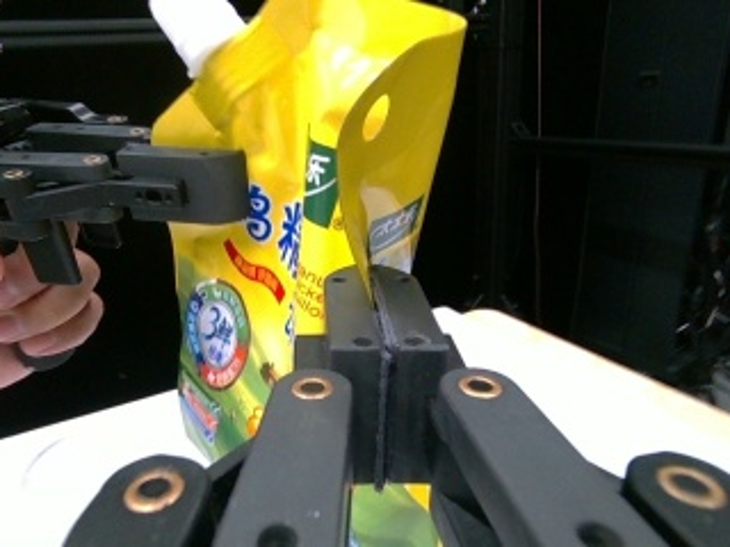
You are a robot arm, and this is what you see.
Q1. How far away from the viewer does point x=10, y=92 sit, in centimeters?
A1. about 76.9 centimeters

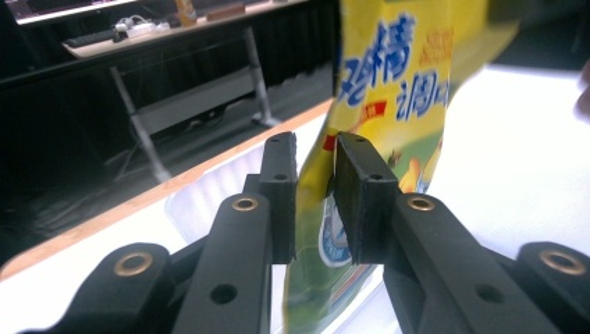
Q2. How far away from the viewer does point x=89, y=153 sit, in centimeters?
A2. about 152.8 centimeters

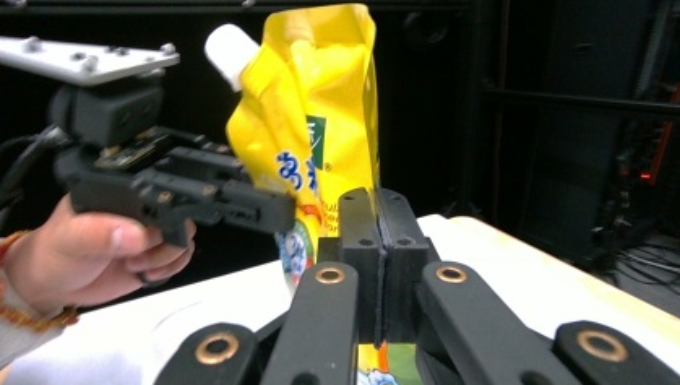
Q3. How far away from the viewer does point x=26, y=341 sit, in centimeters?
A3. about 23.6 centimeters

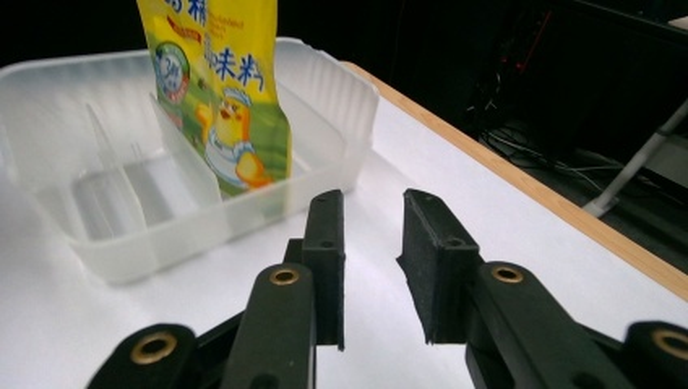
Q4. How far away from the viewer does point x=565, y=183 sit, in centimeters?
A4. about 166.0 centimeters

